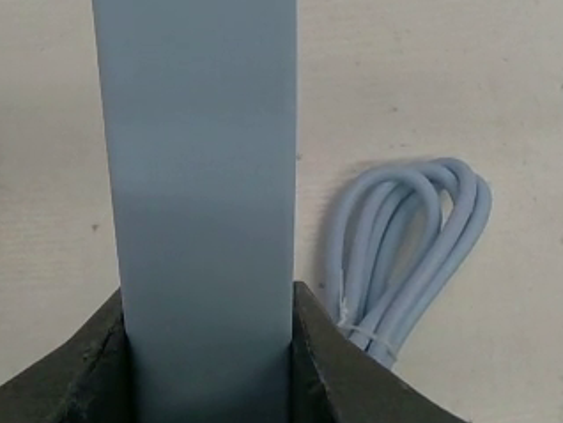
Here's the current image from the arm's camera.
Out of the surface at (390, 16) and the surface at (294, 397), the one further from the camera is the surface at (390, 16).
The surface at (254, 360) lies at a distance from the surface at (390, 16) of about 10.2 inches.
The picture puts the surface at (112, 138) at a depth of 3.7 inches.
